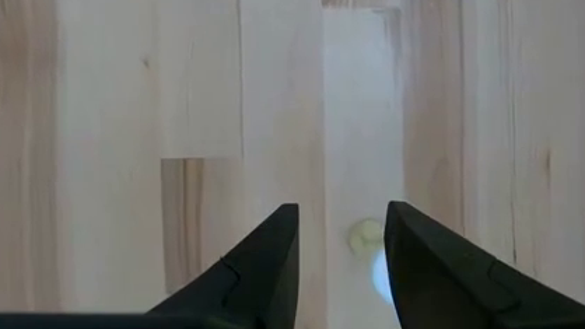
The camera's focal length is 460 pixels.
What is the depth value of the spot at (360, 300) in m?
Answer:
0.253m
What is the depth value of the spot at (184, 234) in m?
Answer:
0.244m
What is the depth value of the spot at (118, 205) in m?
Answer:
0.241m
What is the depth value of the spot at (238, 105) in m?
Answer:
0.241m
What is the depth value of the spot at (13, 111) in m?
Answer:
0.233m
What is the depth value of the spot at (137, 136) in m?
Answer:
0.239m
